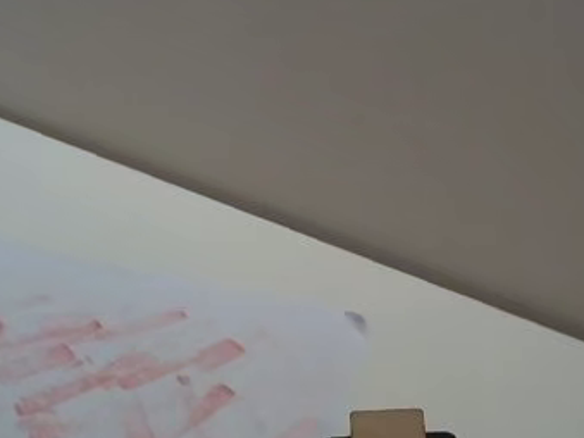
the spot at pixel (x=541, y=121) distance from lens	0.293 m.
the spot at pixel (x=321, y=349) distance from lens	0.322 m.
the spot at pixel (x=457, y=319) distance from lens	0.340 m.
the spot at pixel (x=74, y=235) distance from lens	0.367 m.
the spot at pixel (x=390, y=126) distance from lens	0.332 m.
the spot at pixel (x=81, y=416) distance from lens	0.282 m.
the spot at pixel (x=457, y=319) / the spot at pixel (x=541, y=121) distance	0.109 m.
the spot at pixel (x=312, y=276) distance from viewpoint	0.359 m.
